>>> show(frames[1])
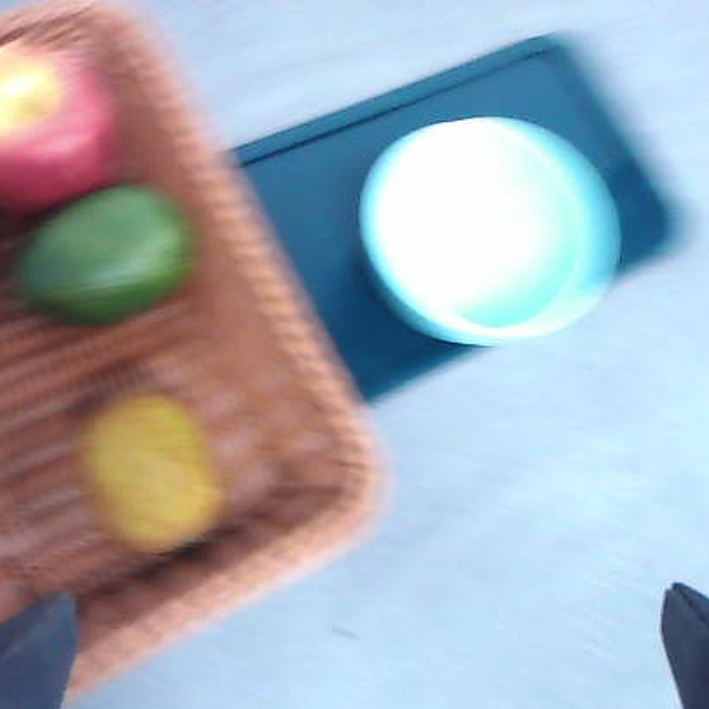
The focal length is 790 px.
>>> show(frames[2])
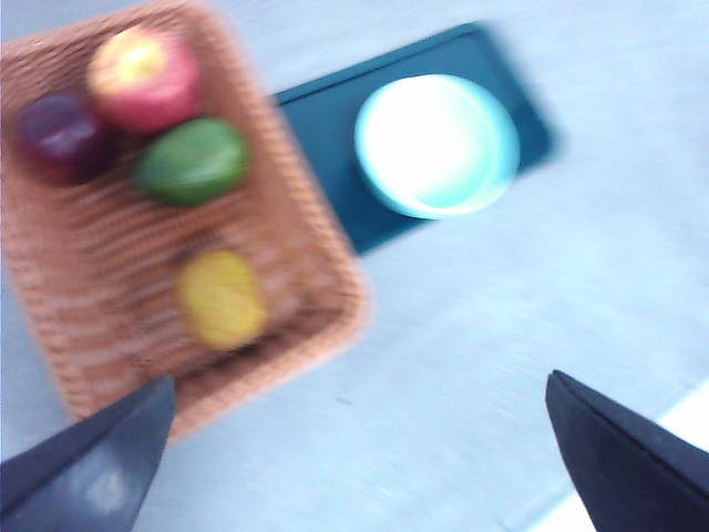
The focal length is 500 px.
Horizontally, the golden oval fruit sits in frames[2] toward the left.
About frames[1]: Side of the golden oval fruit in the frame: left.
